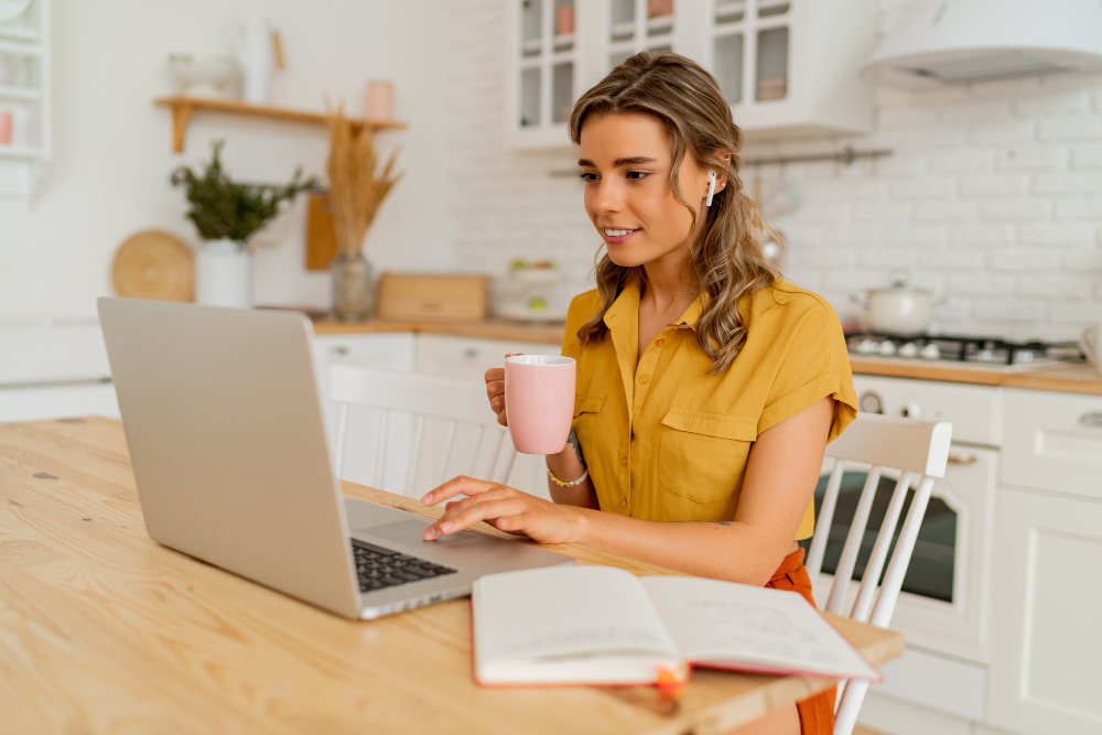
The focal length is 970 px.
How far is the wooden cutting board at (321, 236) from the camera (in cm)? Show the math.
Edge pixels: (321, 192), (321, 270)
Actual span ~ 31.4 cm
Span in the image = 270 - 192 = 78 px
Depth = focal length * actual span / span in the image = 970 * 31.4 / 78 = 390.5 cm
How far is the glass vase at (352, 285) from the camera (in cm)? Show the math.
Edge pixels: (351, 251), (355, 321)
Actual span ~ 26.5 cm
Span in the image = sqrt((355 - 351)**2 + (321 - 251)**2) = 70 px
Depth = focal length * actual span / span in the image = 970 * 26.5 / 70 = 367.2 cm
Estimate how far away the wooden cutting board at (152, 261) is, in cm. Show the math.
Edge pixels: (111, 266), (194, 266)
Actual span ~ 29.8 cm
Span in the image = 194 - 111 = 83 px
Depth = focal length * actual span / span in the image = 970 * 29.8 / 83 = 348.3 cm
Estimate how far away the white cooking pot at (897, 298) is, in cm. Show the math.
Edge pixels: (849, 296), (945, 296)
Actual span ~ 26.0 cm
Span in the image = 945 - 849 = 96 px
Depth = focal length * actual span / span in the image = 970 * 26.0 / 96 = 262.7 cm
